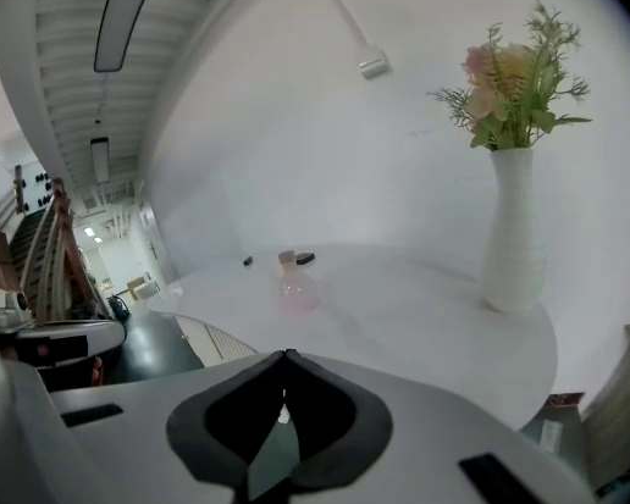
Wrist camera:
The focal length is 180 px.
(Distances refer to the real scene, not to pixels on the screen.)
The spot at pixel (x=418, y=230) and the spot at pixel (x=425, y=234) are 0.027 m apart.
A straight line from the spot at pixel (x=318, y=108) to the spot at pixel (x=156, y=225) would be 2.723 m long.
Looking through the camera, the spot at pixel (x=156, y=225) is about 2.068 m away.
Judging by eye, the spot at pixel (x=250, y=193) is 0.893 m from the camera.
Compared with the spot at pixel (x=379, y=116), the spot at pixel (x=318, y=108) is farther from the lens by 0.079 m.
